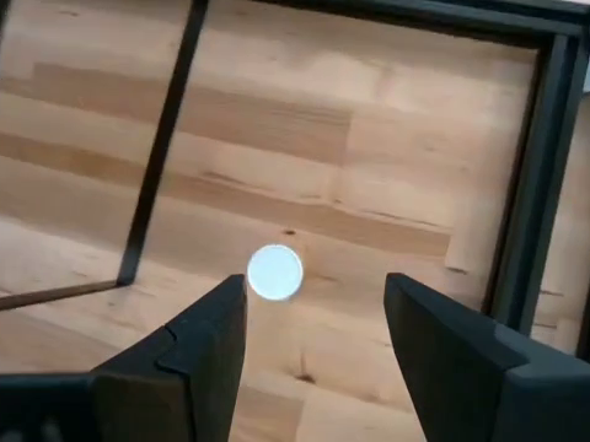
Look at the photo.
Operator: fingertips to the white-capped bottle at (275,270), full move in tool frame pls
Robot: 0.015 m left / 0.032 m down / 0.072 m forward
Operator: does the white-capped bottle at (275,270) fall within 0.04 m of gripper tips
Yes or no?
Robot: no
